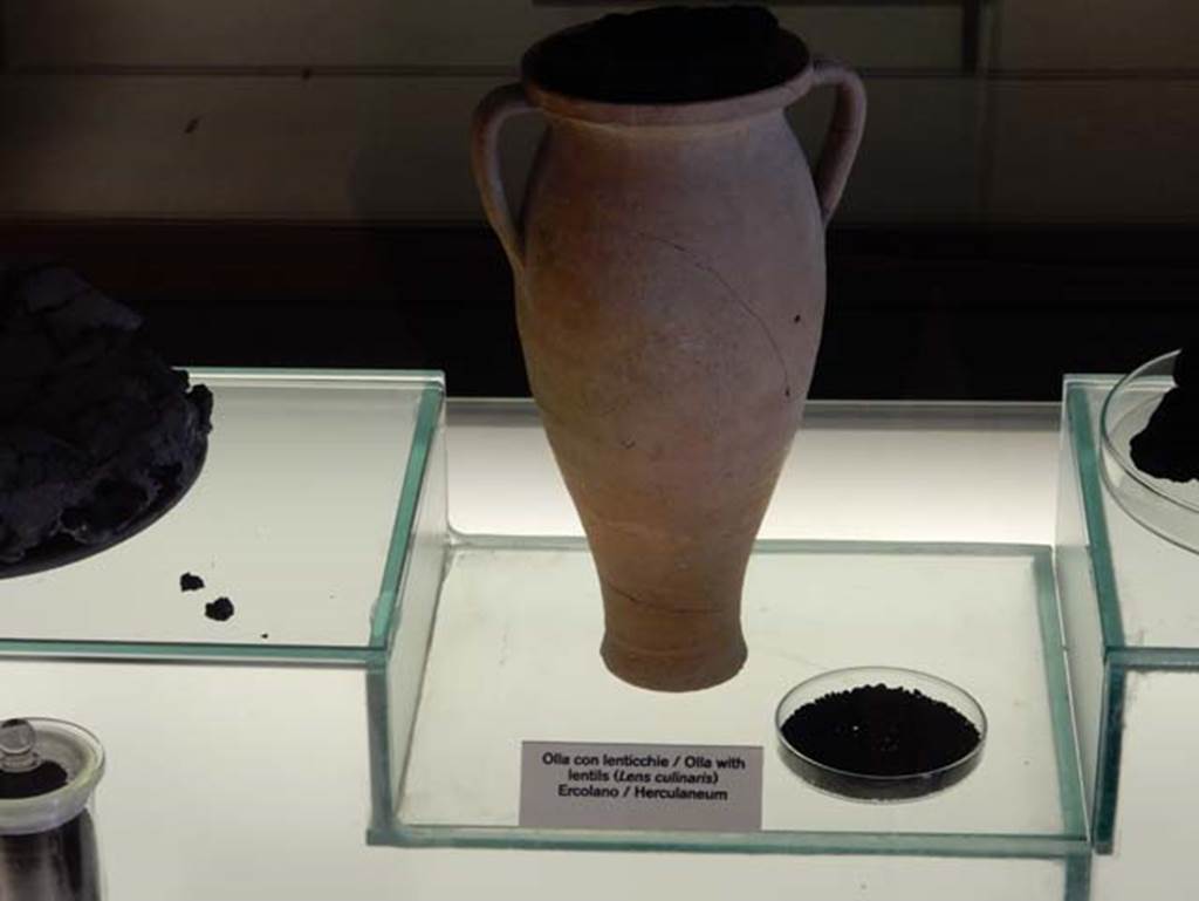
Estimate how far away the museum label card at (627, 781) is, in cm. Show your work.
Edges: (519, 784), (762, 790)
Actual size ≈ 11.2 cm
Apparent size = sqrt((762 - 519)^2 + (790 - 784)^2) = 243 px
Focal length ≈ 2320 px
Depth = focal length * actual size / apparent size = 2320 * 11.2 / 243 = 106.9 cm
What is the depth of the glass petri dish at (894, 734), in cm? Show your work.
Edges: (774, 730), (988, 730)
Actual size ≈ 10.1 cm
Apparent size = 988 - 774 = 214 px
Depth = focal length * actual size / apparent size = 2320 * 10.1 / 214 = 109.5 cm
